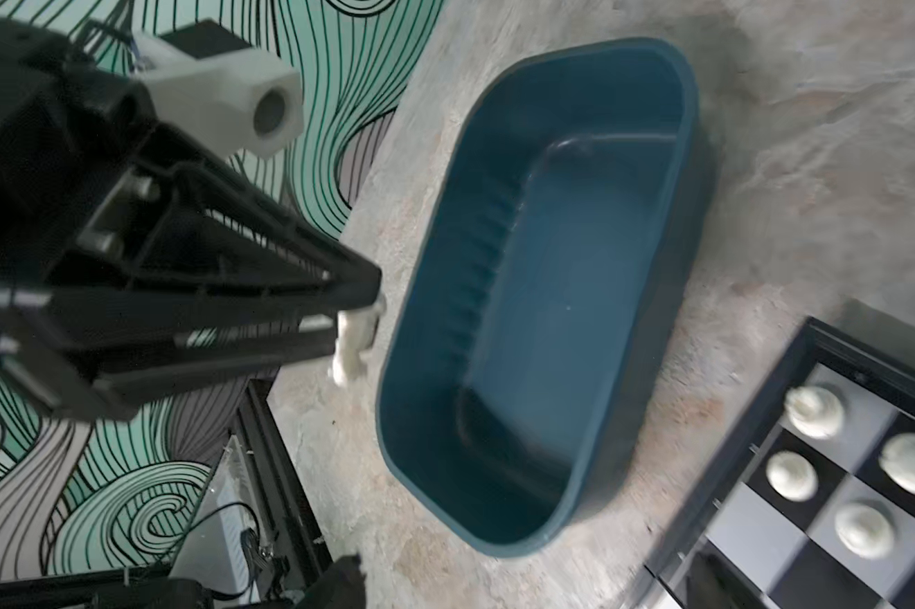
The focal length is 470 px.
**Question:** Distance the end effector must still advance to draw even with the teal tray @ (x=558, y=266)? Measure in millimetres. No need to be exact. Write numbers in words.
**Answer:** two hundred twenty-seven millimetres

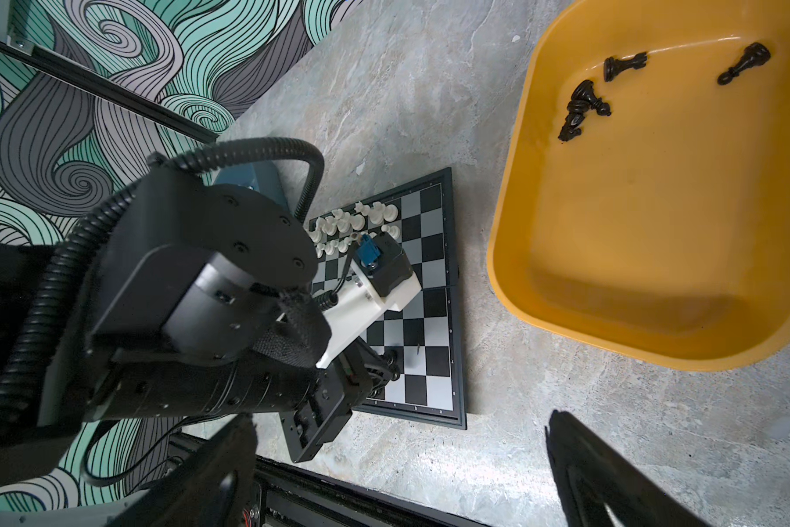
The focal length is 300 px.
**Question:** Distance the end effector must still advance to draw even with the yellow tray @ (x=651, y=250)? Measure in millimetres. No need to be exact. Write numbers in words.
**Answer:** one hundred forty-two millimetres

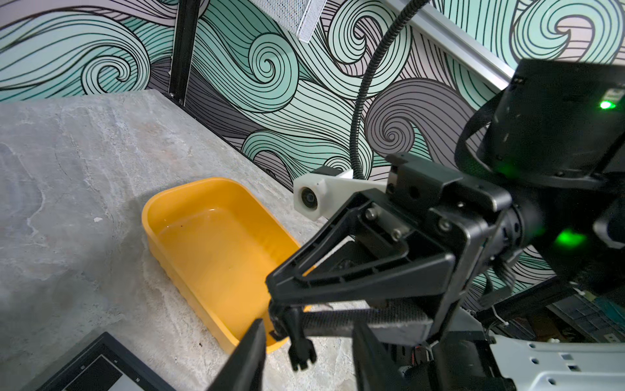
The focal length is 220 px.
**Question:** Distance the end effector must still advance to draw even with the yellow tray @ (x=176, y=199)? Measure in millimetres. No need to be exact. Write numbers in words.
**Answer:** two hundred thirty-two millimetres

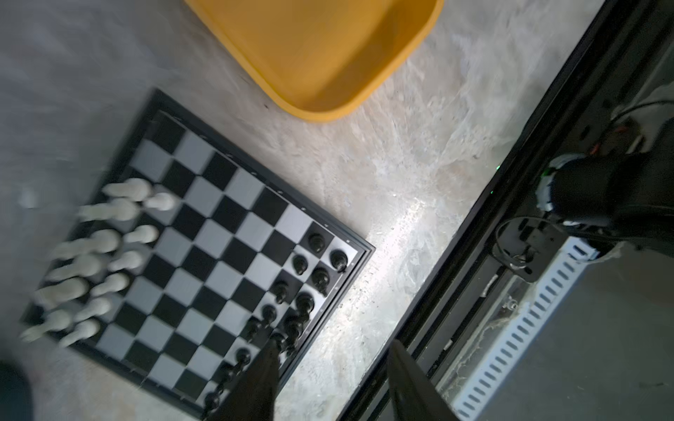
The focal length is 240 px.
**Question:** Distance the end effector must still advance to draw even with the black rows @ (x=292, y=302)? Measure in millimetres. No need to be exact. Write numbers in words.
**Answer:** one hundred nineteen millimetres

